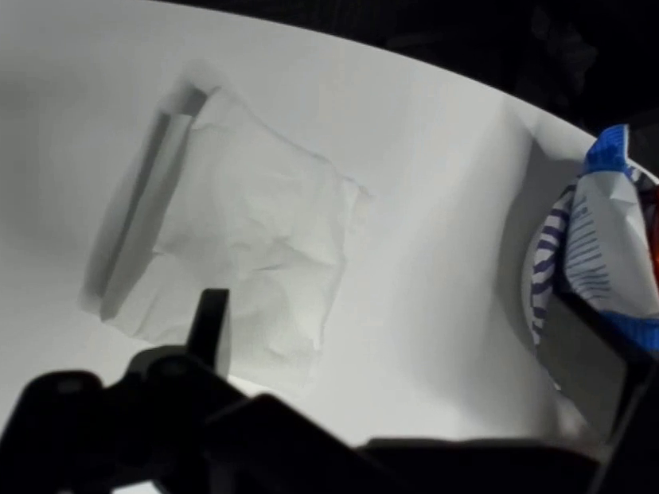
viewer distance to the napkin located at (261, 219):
26.1 centimeters
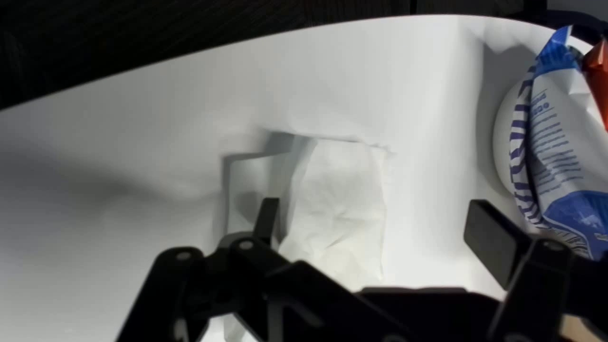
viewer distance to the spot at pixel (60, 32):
70.5 centimeters
